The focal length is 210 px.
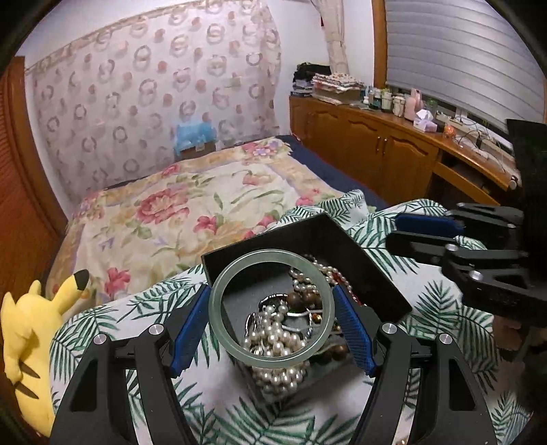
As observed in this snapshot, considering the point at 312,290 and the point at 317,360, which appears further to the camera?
the point at 312,290

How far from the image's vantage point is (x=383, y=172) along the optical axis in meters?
1.234

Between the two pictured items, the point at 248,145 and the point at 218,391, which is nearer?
the point at 218,391

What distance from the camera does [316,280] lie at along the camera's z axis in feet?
0.404

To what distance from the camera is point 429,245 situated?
10.6 cm

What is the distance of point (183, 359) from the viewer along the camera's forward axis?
2.60 inches

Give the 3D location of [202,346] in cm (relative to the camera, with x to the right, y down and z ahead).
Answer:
(-6.5, 10.5, 16.6)

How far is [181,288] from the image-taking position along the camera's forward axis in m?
0.215

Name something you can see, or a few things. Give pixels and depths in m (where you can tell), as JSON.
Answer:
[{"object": "bed", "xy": [191, 202], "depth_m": 0.849}, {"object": "cluttered wooden cabinet", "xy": [369, 137], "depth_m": 1.218}, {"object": "ring-patterned curtain", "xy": [154, 89]}]

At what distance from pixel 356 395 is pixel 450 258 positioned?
0.132m

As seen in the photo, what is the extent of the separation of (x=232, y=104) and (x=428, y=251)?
1.967m

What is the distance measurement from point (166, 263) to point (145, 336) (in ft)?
1.915

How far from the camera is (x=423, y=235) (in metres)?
0.111

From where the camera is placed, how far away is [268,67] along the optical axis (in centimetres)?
148.7

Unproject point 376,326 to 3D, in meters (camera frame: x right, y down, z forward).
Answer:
(0.044, 0.040, 0.076)

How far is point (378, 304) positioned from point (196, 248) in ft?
1.886

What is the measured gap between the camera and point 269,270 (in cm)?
21.3
